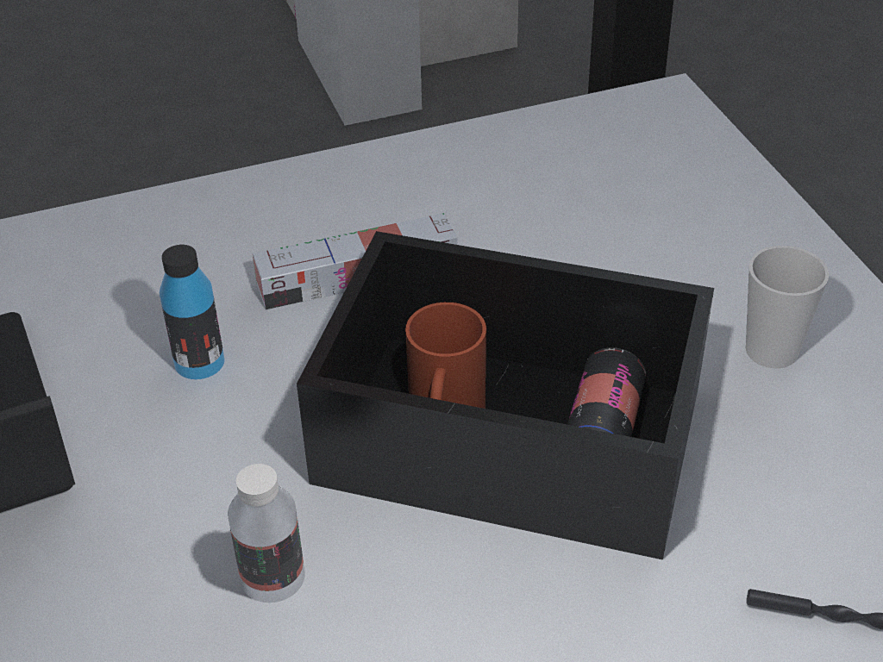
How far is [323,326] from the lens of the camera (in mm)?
1264

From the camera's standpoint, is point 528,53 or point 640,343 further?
point 528,53

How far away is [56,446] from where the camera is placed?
3.275 ft

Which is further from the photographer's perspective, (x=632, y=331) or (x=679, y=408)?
(x=632, y=331)

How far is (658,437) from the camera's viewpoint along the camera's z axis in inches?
45.11

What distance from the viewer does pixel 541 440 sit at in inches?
39.37

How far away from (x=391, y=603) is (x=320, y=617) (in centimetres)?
5.6

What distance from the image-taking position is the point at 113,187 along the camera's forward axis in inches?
104.45

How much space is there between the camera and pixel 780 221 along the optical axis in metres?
1.37

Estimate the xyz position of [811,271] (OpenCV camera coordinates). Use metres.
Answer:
(0.332, -0.054, 1.183)

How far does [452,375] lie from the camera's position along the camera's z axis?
1.10 m

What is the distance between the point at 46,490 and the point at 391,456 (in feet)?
0.96

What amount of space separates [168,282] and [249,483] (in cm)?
25.8

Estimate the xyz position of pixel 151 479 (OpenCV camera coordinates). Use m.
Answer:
(-0.247, 0.127, 1.123)

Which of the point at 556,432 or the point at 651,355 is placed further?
the point at 651,355

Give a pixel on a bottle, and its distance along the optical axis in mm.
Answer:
(266, 536), 974 mm

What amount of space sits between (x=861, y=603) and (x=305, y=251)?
0.60 metres

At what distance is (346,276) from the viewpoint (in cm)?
128.6
